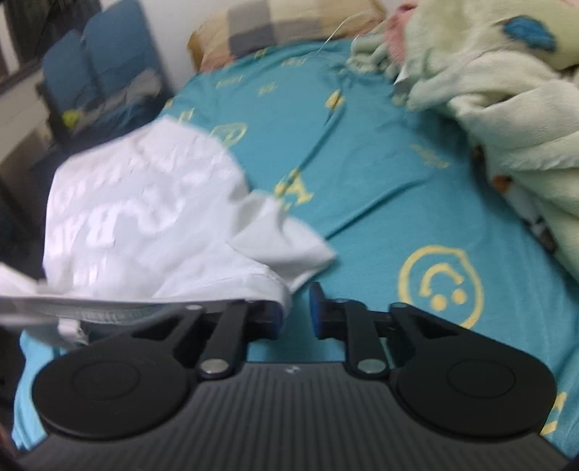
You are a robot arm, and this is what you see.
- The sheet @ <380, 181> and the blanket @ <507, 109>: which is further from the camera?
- The sheet
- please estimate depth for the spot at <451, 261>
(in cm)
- 19.0 cm
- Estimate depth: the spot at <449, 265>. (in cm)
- 18.7 cm
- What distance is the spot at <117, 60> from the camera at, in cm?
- 93.0 cm
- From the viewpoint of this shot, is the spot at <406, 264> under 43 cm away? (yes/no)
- Yes
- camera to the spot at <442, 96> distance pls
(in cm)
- 23.7 cm
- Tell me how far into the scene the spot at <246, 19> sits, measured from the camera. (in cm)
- 77.5 cm
